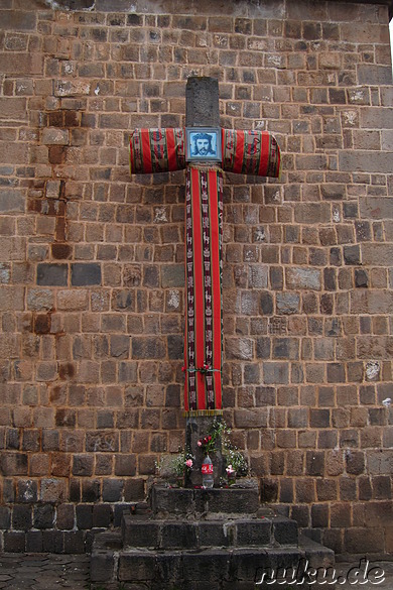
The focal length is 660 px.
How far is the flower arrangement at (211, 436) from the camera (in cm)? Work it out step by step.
Edges: (225, 423), (203, 452)
Actual size ≈ 31.1 cm
Size in the image = √((225 − 203)² + (452 − 423)²) = 36 px
Distance from the camera = focal length × actual size / size in the image = 660 × 31.1 / 36 = 570.2 cm
